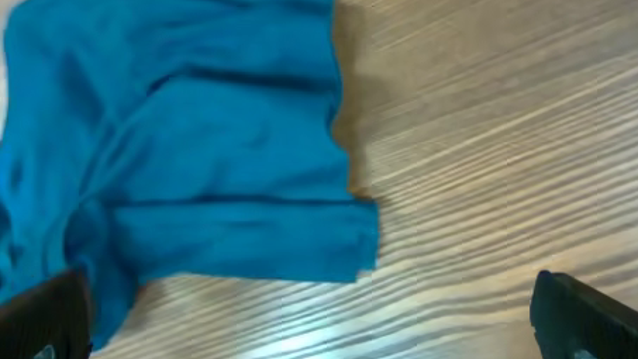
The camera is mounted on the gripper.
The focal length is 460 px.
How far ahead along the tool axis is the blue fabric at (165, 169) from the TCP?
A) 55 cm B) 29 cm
B
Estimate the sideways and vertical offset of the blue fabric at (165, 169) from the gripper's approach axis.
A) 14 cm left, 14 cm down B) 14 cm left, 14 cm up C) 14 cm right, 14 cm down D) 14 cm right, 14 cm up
A
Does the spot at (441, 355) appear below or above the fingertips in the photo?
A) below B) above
A
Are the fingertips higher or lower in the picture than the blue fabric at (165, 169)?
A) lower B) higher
A
